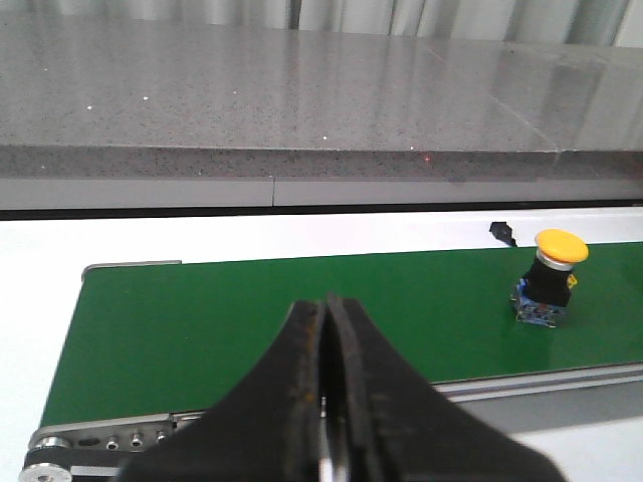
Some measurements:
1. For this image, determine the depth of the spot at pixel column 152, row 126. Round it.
60 cm.
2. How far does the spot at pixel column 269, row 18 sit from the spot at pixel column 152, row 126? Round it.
61 cm.
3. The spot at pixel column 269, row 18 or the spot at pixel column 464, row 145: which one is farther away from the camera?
The spot at pixel column 269, row 18.
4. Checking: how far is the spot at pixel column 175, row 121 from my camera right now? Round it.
62 cm.
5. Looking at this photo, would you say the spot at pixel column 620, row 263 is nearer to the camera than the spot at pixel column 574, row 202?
Yep.
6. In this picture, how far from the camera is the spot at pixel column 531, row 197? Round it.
71 cm.
